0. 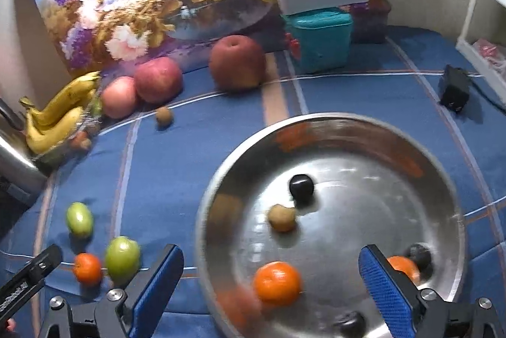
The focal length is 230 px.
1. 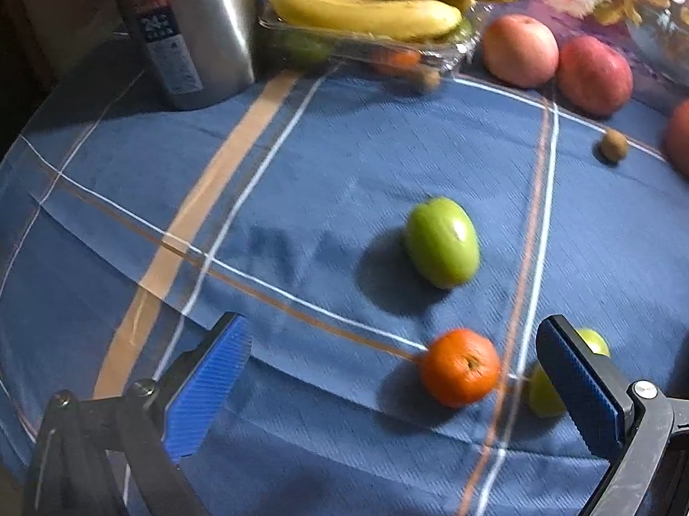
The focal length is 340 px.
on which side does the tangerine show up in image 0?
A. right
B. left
B. left
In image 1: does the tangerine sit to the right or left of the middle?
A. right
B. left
A. right
